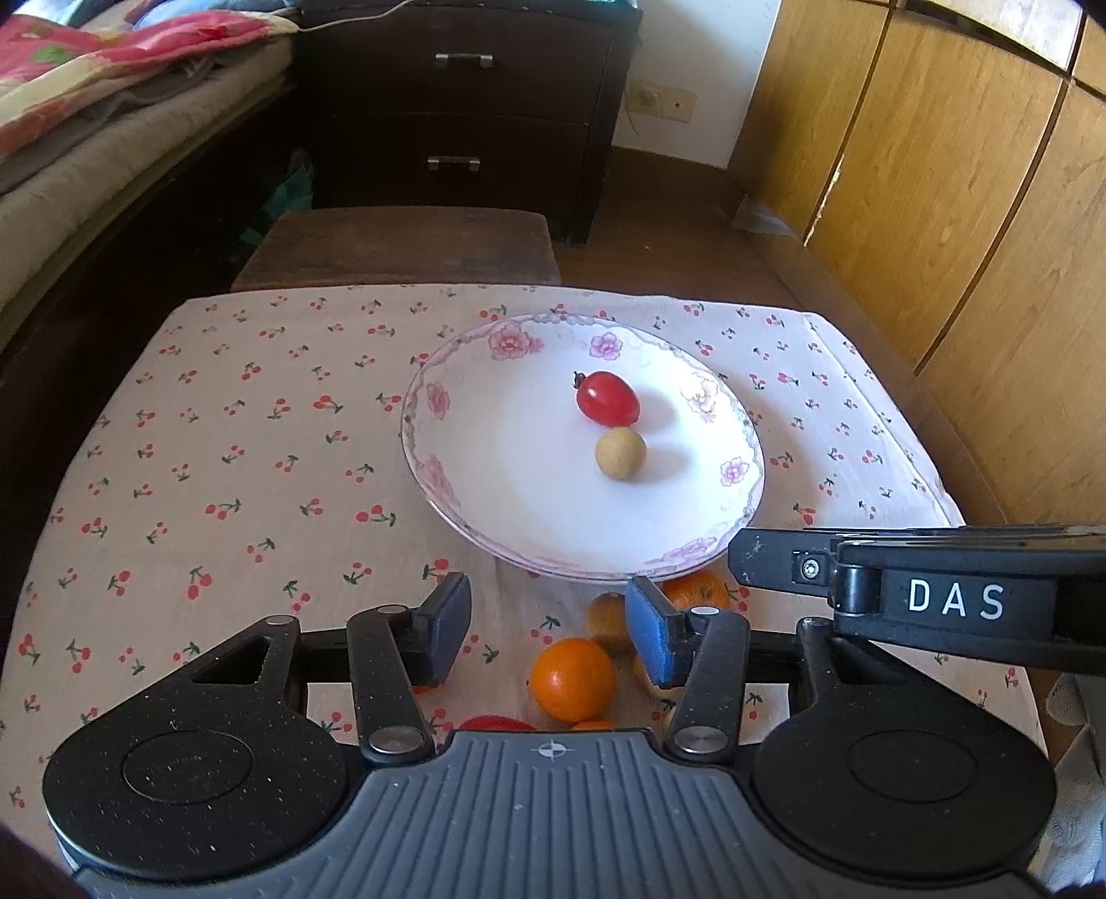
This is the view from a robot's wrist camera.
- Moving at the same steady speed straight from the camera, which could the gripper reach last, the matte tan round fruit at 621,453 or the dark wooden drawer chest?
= the dark wooden drawer chest
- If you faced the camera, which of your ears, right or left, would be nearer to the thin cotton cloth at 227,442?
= right
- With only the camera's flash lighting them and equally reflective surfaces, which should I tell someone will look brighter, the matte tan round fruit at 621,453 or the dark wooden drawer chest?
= the matte tan round fruit
